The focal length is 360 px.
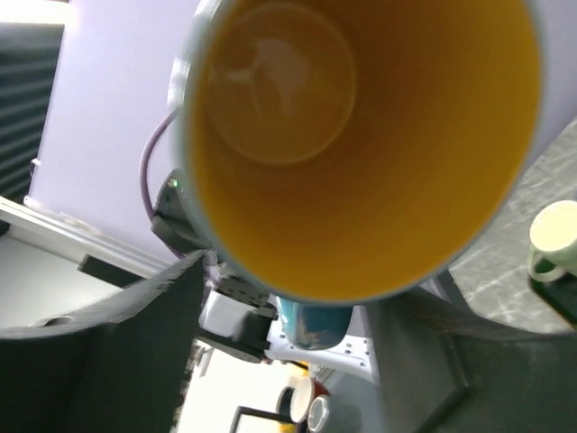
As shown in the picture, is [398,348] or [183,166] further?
[398,348]

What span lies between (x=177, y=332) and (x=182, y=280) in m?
0.016

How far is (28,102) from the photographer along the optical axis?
249.6 centimetres

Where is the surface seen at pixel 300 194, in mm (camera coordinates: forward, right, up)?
(135, 2, 8)

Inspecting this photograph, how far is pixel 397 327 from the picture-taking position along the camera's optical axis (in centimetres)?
9.1

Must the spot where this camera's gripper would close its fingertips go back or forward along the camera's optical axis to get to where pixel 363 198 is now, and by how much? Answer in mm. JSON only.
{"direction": "back", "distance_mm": 30}

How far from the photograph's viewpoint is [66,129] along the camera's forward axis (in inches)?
28.04

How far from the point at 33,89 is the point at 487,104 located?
10.410 ft

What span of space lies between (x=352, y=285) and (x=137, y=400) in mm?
58

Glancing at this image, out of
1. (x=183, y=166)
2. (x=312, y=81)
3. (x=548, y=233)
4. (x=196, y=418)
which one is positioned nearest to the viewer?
(x=183, y=166)

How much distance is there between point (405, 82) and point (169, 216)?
23.0cm

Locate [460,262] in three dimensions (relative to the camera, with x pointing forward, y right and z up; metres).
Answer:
(0.724, 0.339, -0.098)

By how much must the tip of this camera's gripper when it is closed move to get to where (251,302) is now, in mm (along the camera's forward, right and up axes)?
(219, -41, -73)

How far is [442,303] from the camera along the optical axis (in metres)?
0.090

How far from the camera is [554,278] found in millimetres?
512

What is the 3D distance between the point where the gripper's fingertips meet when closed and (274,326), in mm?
455

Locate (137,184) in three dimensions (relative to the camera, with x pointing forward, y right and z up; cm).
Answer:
(75.4, -33.7, 6.4)

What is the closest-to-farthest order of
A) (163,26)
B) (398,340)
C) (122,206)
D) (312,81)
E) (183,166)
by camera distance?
(183,166), (398,340), (312,81), (163,26), (122,206)

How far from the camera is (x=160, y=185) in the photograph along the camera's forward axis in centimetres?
75.5

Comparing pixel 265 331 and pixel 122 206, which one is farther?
pixel 122 206

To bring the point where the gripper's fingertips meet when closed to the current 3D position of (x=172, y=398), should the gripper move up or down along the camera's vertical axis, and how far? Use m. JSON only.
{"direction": "down", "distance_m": 0.038}

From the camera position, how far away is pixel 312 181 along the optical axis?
0.468 ft

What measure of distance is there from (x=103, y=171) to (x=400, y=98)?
769 mm

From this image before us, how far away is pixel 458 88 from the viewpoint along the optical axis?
0.096 m

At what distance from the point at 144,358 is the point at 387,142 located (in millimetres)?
101

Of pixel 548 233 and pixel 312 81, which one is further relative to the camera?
pixel 548 233

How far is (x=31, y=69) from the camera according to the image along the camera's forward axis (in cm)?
236.1
